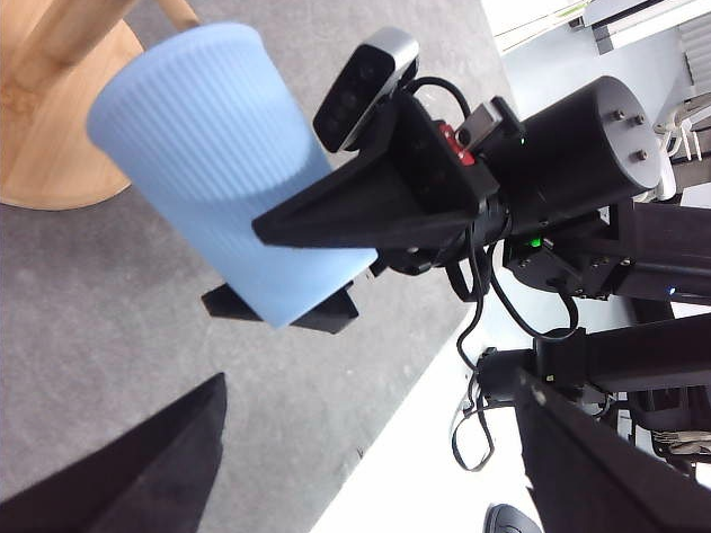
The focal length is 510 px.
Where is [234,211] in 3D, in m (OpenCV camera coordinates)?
(-0.040, -0.018, 0.170)

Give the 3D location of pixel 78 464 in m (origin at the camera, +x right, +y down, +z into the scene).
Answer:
(-0.044, 0.032, 0.084)

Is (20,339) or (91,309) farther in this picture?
(91,309)

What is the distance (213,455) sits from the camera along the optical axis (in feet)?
0.368

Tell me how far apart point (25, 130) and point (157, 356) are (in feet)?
0.496

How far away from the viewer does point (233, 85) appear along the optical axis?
6.29 inches

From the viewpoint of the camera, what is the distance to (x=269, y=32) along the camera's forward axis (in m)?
0.459

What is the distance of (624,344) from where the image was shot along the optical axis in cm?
46.9

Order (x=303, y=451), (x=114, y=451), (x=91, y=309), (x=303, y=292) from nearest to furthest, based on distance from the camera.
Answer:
(x=114, y=451), (x=303, y=292), (x=91, y=309), (x=303, y=451)

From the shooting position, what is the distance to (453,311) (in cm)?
60.2

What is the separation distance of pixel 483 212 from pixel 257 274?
0.110m

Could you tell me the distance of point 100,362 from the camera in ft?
1.017

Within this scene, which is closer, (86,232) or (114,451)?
(114,451)

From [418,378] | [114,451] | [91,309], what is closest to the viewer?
[114,451]

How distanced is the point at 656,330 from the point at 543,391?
411 mm

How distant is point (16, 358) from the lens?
0.279 metres

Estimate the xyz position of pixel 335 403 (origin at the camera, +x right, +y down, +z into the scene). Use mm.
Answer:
(-17, 118, 439)

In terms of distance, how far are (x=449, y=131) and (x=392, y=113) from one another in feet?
0.110

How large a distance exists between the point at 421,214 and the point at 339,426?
0.294 metres

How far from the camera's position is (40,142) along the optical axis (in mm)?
295

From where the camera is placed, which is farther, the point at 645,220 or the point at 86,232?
the point at 86,232

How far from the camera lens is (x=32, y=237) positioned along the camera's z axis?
0.295 meters
